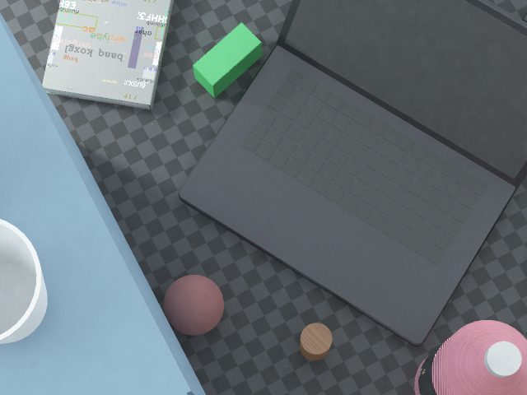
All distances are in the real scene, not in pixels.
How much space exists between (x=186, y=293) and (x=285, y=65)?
0.994 ft

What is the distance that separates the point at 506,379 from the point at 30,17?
730 mm

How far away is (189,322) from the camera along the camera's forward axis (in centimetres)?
134.2

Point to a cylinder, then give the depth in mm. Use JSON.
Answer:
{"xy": [315, 341], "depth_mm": 1329}

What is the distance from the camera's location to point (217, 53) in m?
1.423

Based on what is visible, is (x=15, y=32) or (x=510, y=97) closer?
(x=510, y=97)

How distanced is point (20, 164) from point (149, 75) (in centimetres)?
56.9

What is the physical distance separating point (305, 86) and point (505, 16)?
10.46 inches

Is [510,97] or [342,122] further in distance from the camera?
[342,122]

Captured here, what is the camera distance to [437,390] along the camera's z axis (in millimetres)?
1212

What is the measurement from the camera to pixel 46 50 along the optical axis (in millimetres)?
1475

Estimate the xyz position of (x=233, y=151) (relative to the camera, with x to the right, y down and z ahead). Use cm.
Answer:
(-3.5, -5.4, 143.3)

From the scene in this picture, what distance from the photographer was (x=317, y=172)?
1.425 metres

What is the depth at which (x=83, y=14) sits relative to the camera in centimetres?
146.4

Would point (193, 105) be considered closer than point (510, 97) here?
No

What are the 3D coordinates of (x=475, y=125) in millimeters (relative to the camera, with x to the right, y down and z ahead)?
(238, -81, 1392)

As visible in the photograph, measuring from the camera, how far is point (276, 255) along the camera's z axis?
140.4 cm

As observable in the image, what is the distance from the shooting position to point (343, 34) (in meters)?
1.403

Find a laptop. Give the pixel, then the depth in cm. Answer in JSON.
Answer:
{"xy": [375, 151], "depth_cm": 143.0}
